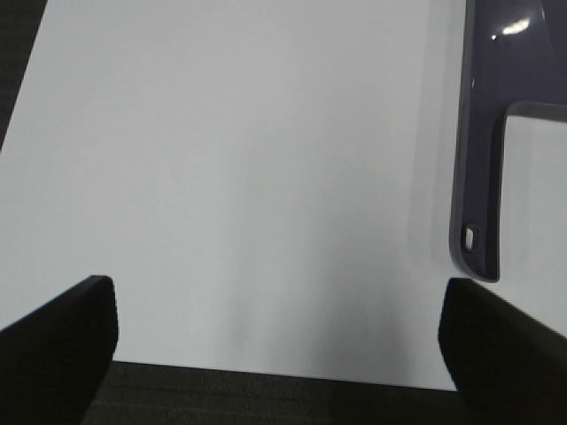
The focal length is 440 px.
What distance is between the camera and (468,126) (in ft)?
1.071

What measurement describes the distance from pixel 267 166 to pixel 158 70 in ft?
0.390

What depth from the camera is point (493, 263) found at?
0.305 m

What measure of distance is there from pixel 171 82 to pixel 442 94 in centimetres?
21.3

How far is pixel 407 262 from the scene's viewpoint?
31.4cm

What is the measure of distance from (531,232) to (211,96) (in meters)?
0.259

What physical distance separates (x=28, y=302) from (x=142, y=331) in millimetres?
84

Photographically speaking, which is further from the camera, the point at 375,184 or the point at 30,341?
the point at 375,184

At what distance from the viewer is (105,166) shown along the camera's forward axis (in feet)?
1.102

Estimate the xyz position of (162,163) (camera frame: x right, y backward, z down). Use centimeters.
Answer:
(-9.1, -33.5, -2.3)

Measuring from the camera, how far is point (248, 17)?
36.0cm

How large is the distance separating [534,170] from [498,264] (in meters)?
0.080

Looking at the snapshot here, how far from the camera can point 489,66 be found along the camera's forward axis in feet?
1.103

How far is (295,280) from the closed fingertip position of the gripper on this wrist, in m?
0.195

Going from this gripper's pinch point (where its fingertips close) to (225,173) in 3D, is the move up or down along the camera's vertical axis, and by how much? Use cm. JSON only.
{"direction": "up", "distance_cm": 4.7}

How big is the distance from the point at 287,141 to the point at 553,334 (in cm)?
26.1

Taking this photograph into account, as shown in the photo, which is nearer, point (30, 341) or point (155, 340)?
point (30, 341)

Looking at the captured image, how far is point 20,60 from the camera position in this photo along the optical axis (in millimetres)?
358

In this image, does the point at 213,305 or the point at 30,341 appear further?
the point at 213,305

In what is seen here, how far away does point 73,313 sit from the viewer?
9.6cm

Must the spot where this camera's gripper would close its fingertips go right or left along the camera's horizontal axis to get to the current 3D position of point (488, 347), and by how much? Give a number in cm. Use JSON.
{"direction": "right", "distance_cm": 4.6}

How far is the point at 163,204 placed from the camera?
1.077ft

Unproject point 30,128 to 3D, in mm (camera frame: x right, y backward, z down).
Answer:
(-196, -345, -50)

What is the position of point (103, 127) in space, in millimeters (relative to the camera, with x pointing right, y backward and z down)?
(-139, -343, -51)

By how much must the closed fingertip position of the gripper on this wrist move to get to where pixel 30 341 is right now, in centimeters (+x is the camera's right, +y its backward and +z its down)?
(-4.7, 3.8, -0.4)
